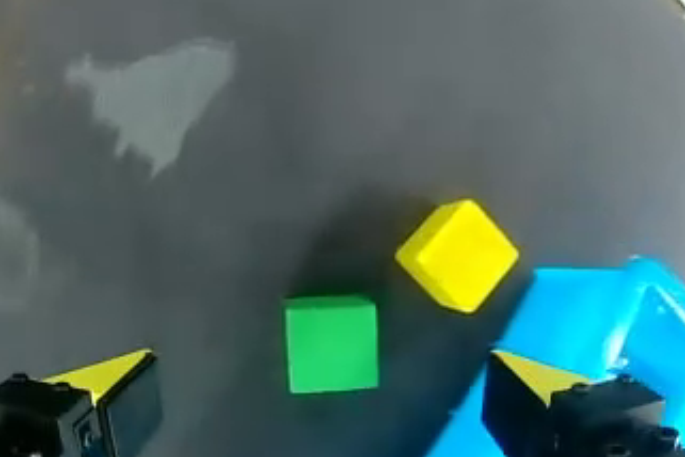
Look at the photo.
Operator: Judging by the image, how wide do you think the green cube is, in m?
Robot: The width of the green cube is 0.029 m.
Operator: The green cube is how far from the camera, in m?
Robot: Along the camera's viewing axis, the green cube is 0.139 m out.
